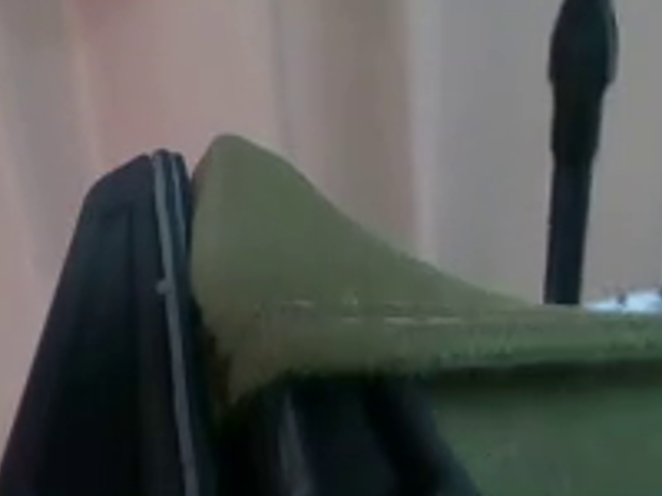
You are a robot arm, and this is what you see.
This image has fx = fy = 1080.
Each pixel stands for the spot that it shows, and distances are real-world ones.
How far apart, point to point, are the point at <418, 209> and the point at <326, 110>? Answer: Somewhere around 6.6 in.
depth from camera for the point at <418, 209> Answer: That's 41.2 in.
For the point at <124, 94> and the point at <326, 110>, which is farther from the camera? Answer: I think the point at <326, 110>.
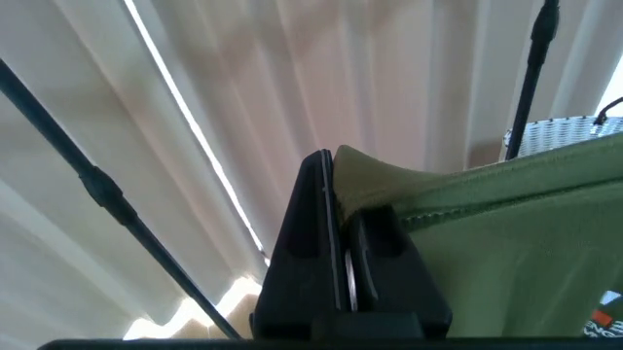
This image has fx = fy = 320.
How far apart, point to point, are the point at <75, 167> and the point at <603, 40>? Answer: Somewhere around 56.4 in.
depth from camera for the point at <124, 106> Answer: That's 26.6 in.
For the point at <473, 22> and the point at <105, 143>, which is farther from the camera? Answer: I think the point at <473, 22>.
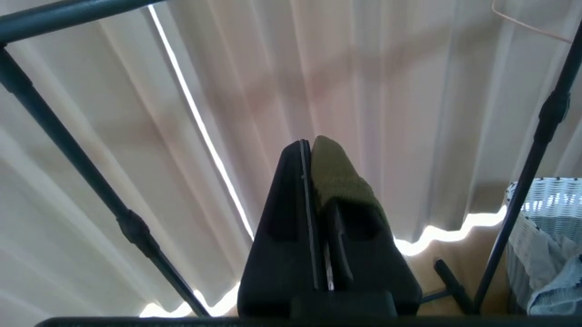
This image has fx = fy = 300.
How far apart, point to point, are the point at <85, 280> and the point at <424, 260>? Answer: Somewhere around 47.6 in.
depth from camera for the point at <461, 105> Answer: That's 32.5 in.
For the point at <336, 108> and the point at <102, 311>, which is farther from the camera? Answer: I think the point at <102, 311>.
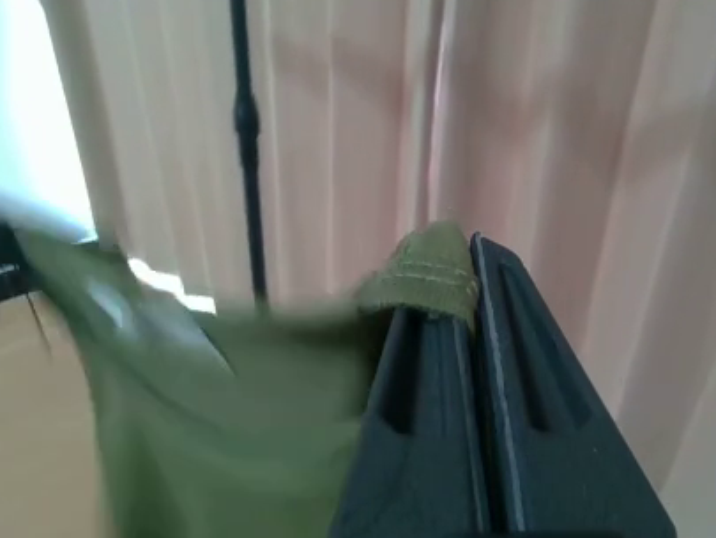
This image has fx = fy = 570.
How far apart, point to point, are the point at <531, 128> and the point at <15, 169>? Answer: Somewhere around 62.5 in.
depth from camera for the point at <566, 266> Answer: That's 31.5 in.
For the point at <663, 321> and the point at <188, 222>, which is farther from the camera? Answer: I think the point at <188, 222>.
